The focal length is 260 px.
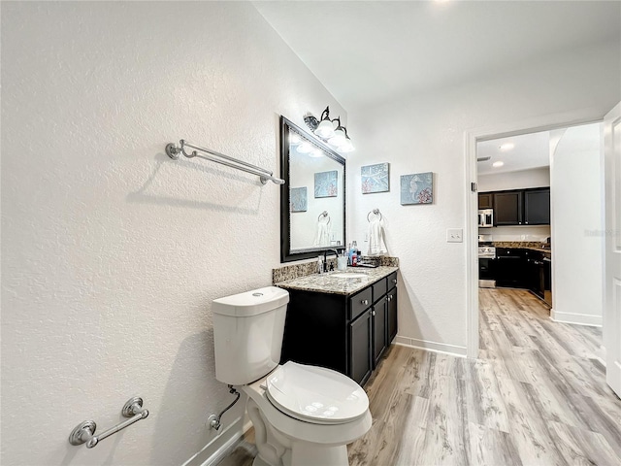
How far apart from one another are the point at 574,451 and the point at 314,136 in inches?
94.9

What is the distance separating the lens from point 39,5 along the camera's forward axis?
2.43 feet

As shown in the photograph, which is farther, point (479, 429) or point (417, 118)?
point (417, 118)

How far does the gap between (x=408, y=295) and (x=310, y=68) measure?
7.11 feet

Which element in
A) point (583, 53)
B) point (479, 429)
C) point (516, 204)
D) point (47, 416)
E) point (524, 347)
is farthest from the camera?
point (516, 204)

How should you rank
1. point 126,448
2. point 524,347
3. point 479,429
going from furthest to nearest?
point 524,347
point 479,429
point 126,448

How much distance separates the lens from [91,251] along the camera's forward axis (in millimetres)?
834

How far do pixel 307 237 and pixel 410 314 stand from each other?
1.30m

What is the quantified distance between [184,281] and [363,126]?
2.30 m

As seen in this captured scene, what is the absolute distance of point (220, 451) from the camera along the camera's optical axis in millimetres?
1265

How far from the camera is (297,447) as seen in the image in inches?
42.3

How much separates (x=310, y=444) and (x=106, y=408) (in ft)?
2.34

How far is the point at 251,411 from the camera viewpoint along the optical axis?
119 centimetres

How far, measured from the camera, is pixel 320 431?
3.06 ft

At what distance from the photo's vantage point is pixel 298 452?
107 cm

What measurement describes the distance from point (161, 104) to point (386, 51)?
163 centimetres

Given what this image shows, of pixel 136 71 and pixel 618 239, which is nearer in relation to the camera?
pixel 136 71

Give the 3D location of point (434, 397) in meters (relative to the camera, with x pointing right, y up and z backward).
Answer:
(0.81, -1.08, -1.70)

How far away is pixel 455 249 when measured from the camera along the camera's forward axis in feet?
7.39

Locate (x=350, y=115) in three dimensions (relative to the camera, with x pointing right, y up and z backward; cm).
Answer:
(43, 125, -273)

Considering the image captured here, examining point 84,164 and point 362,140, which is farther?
point 362,140

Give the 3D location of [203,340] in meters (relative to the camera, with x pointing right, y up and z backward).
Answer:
(-0.50, -0.50, -1.21)

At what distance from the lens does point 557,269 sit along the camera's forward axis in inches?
123
